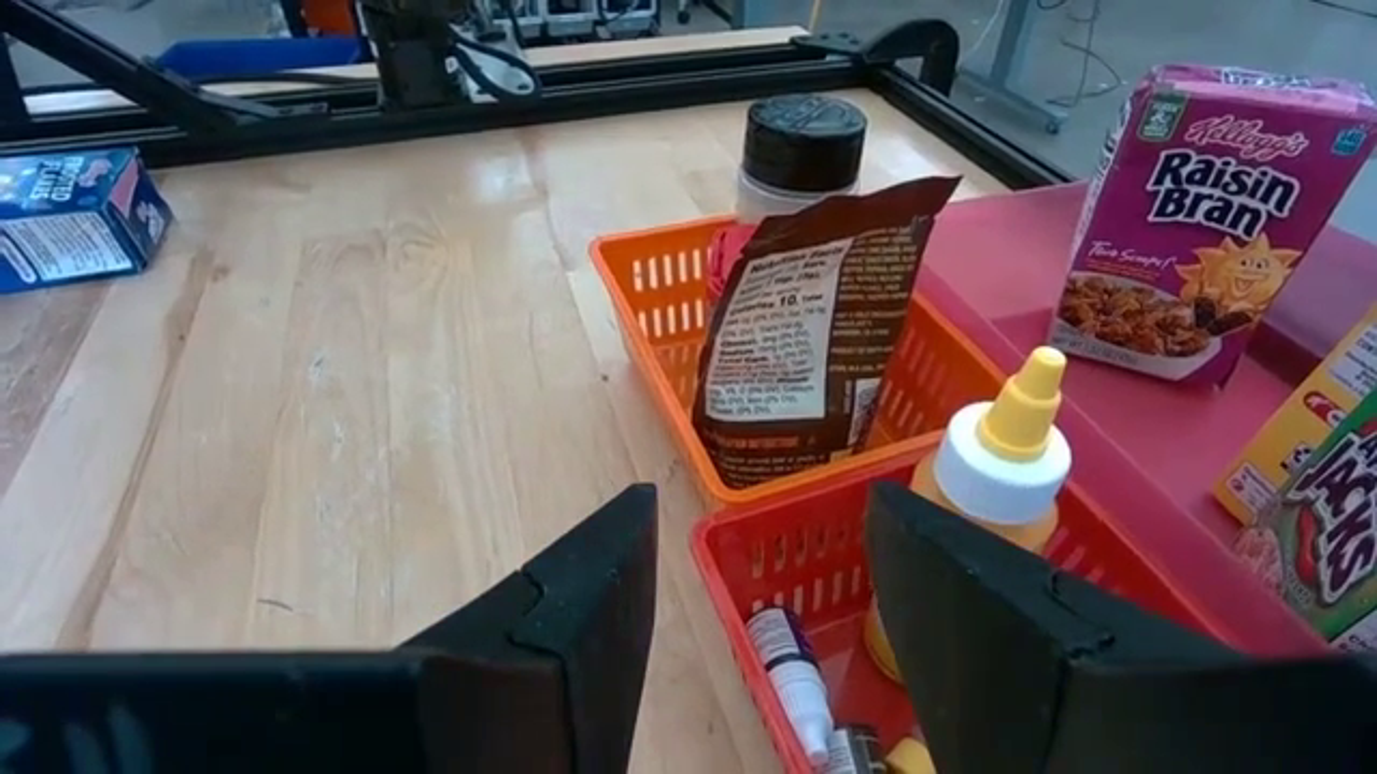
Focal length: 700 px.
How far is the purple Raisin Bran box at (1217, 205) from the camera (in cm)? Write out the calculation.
Real size ≈ 12.3 cm
Edge pixels: (1153, 375), (1268, 74)
Size in pixels = √((1268 - 1153)² + (375 - 74)²) = 322 px
Depth = focal length × real size / size in pixels = 700 × 12.3 / 322 = 26.7 cm
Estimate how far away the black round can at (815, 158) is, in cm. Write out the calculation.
Real size ≈ 4.3 cm
Edge pixels: (743, 158), (861, 158)
Size in pixels = 861 - 743 = 118 px
Depth = focal length × real size / size in pixels = 700 × 4.3 / 118 = 25.5 cm
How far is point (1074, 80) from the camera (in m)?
3.01
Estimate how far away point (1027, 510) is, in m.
0.15
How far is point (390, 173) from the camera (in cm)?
47.0
